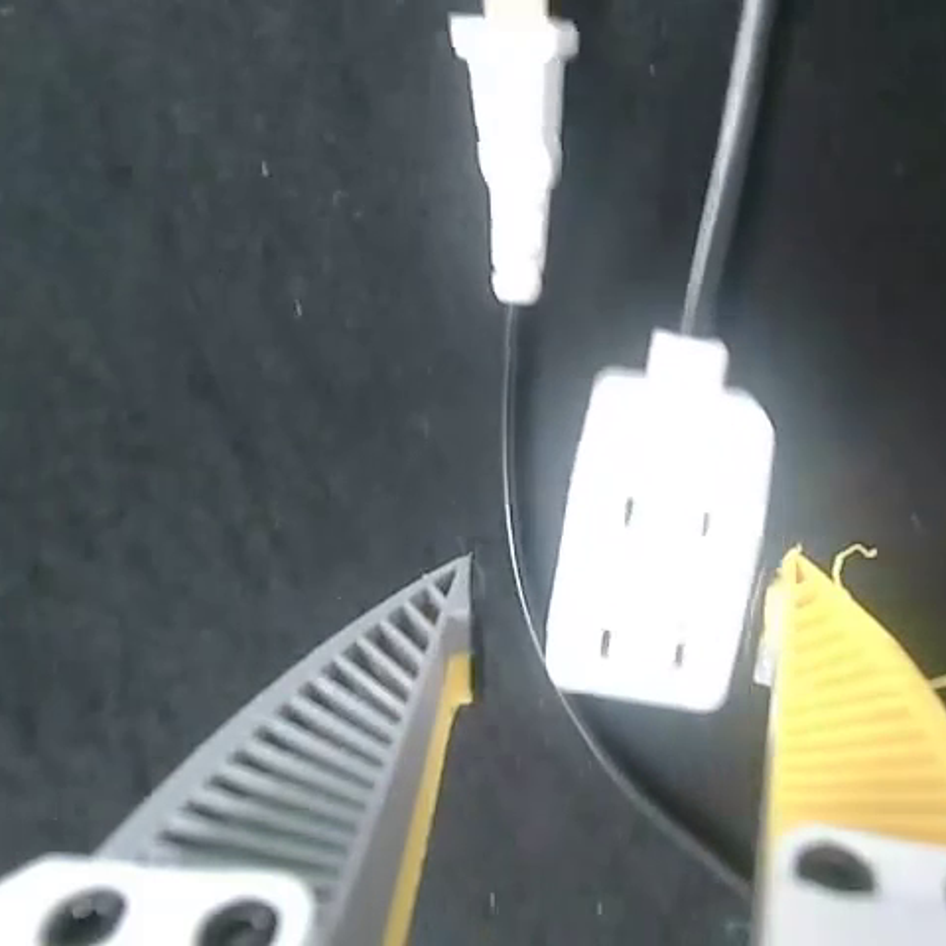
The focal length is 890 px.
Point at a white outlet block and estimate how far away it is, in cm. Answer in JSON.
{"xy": [663, 542], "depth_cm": 13.0}
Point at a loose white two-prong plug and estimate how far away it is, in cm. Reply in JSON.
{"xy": [515, 140], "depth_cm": 12.1}
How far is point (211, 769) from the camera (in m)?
0.087
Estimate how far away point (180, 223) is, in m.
0.140
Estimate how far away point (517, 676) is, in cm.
15.8
